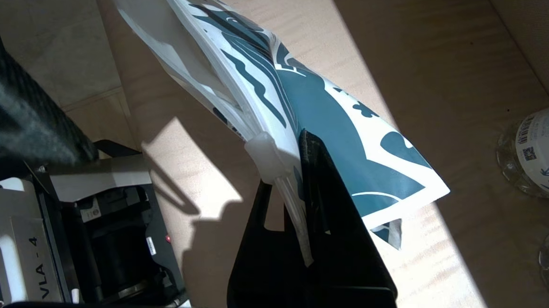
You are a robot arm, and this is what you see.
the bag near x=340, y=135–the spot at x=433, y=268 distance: 0.182 metres.
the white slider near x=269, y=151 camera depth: 0.089 metres.
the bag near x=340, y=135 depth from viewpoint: 0.119 metres.
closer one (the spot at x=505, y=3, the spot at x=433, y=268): The spot at x=433, y=268.
